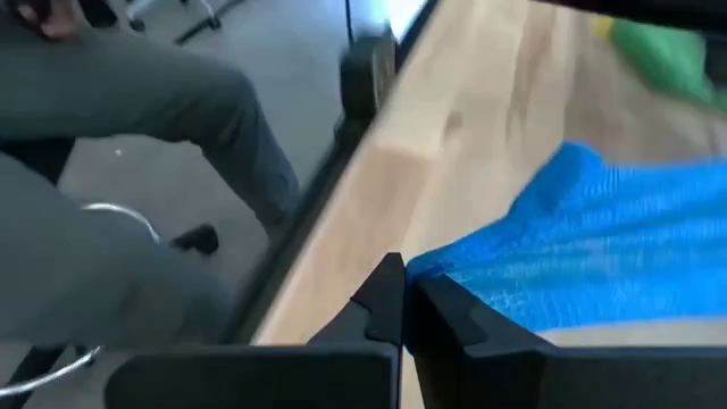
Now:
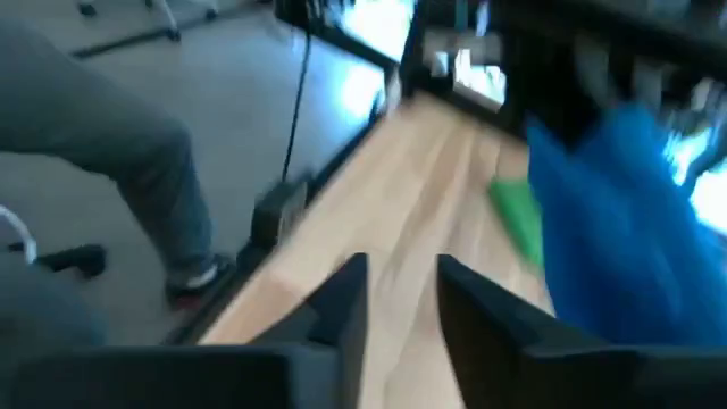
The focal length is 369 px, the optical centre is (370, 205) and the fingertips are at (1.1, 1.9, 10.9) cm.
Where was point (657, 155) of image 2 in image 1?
out of view
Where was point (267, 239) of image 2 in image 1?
[364, 105]
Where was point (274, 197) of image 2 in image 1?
[360, 44]
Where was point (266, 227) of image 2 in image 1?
[359, 93]
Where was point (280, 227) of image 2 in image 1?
[375, 90]
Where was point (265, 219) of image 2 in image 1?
[356, 79]
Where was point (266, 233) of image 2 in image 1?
[361, 99]
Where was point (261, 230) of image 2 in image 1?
[354, 96]
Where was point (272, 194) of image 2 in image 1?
[358, 46]
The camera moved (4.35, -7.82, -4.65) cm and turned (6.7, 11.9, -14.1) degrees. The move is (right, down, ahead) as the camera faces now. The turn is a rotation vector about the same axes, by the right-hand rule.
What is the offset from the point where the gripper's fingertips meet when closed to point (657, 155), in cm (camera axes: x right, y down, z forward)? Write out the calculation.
In image 1: out of view, so can't triangulate
Depth by eye ~ 13.9 cm
Right of the camera = (x - centre x) * depth / focal length = (657 - 370) * 13.9 / 369 = 10.8 cm
Down from the camera = (y - centre y) * depth / focal length = (155 - 205) * 13.9 / 369 = -1.9 cm
Offset = (right, down, depth) - fingertips = (10.8, -1.9, 13.9) - (1.1, 1.9, 10.9) = (9.7, -3.8, 3.0) cm
Between the fingers? no
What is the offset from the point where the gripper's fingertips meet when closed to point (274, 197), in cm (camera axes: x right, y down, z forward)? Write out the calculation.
In image 1: (360, 44)
Lens distortion: small
With the camera's turn undone = (360, 44) rotated by (-6.7, -11.9, 14.1) degrees = (318, 84)
Shift in y = 84 - 197 = -113 px
Pixels from centre = 84 - 205 = -121 px
Depth = (focal length * move down - pixels from centre * move ahead) / shift = (369 * (-7.82) - (-121) * (-4.65)) / (-113) = (-2885.58 - 562.65) / (-113) = -3448.23 / (-113) = 30.5 cm
Right of the camera = (x - centre x) * depth / focal length = (274 - 370) * 30.5 / 369 = -7.9 cm
Down from the camera = (y - centre y) * depth / focal length = (197 - 205) * 30.5 / 369 = -0.7 cm
Offset = (right, down, depth) - fingertips = (-7.9, -0.7, 30.5) - (1.1, 1.9, 10.9) = (-9.0, -2.6, 19.6) cm
Between the fingers? no
